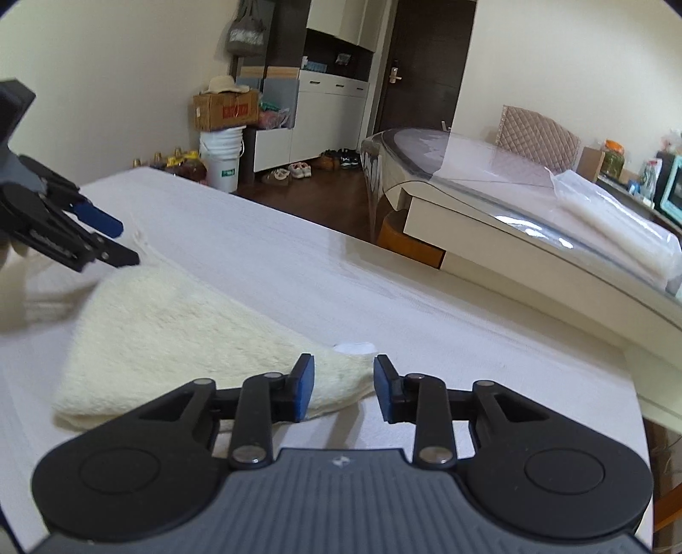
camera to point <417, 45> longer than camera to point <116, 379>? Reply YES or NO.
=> YES
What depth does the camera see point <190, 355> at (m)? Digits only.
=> 0.17
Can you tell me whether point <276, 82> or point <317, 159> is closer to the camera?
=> point <276, 82>
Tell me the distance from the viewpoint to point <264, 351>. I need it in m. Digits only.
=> 0.18
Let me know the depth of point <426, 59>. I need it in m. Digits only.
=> 2.53
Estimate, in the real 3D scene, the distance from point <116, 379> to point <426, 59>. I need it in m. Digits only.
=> 3.52
